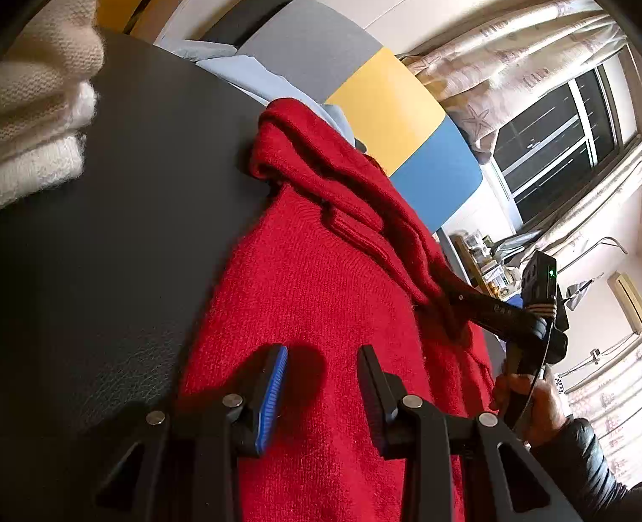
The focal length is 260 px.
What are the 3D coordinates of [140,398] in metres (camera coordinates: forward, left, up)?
(0.070, 0.068, -0.050)

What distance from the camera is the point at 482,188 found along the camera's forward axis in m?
1.323

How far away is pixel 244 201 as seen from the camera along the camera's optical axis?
0.183 meters

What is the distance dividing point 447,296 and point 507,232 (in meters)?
1.777

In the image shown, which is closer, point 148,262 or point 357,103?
point 148,262

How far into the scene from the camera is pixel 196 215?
14.5 cm

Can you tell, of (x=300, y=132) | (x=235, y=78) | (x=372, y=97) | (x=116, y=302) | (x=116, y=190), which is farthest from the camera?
(x=372, y=97)

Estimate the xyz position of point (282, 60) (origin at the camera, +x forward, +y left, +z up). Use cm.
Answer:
(67.6, 12.8, 68.1)

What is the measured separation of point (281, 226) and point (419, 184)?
3.213 ft

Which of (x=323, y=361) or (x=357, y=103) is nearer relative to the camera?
(x=323, y=361)

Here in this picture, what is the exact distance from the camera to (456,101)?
2.778ft

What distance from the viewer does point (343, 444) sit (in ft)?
0.328

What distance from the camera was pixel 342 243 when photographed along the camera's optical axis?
0.207 metres

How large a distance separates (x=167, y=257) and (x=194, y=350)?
5.0cm

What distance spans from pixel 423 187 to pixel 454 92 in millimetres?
469

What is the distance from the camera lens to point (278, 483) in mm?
72

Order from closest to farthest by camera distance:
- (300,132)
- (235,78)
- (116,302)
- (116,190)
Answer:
(116,302)
(116,190)
(300,132)
(235,78)

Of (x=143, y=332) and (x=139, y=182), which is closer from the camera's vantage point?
(x=143, y=332)

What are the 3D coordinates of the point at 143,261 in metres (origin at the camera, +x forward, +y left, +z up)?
(0.105, 0.086, 0.001)

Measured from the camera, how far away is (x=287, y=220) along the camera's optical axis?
0.598 ft

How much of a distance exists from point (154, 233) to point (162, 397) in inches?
3.29

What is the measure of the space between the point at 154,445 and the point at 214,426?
0.065 feet

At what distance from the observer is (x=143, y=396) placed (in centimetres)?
7.1
